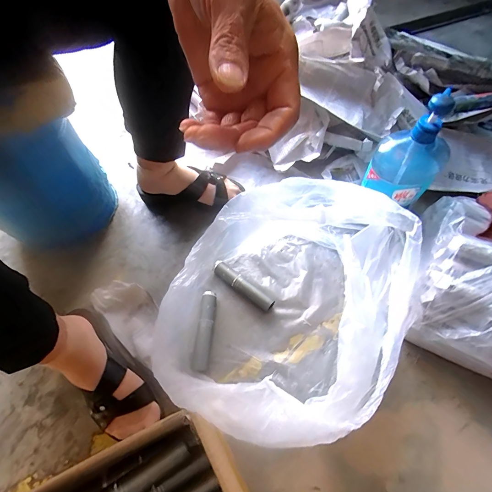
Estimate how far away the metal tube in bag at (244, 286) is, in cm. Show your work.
Edge pixels: (214, 265), (271, 308)
Actual span: about 13.4 cm
Span in the image = sqrt((271 - 214)^2 + (308 - 265)^2) = 71 px
Focal length: about 300 px
Distance = focal length * actual span / span in the image = 300 * 13.4 / 71 = 56.6 cm
